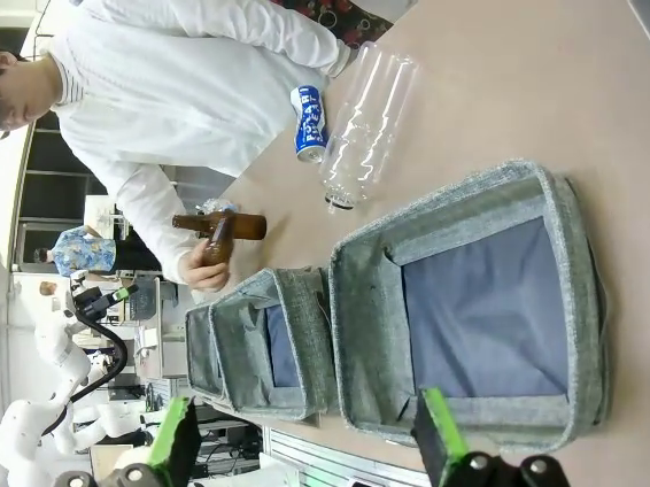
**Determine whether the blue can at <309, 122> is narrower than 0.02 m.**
no

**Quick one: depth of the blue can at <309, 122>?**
approx. 63.7 cm

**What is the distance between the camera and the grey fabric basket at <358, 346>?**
approx. 49.1 cm

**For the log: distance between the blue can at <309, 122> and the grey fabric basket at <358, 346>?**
approx. 37.2 cm

